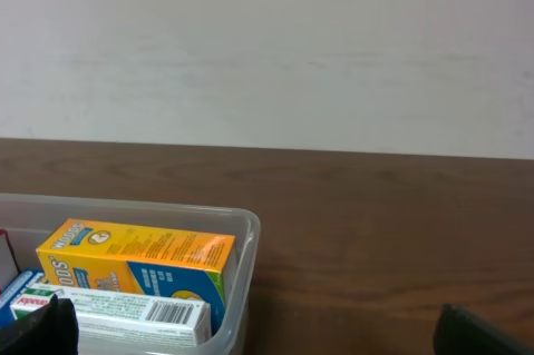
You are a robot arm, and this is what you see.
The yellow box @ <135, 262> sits 16.7 cm from the gripper's fingertips.
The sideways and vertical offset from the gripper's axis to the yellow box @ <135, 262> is 8.1 cm left and 6.7 cm down.
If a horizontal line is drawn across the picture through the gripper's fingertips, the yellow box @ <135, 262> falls above it.
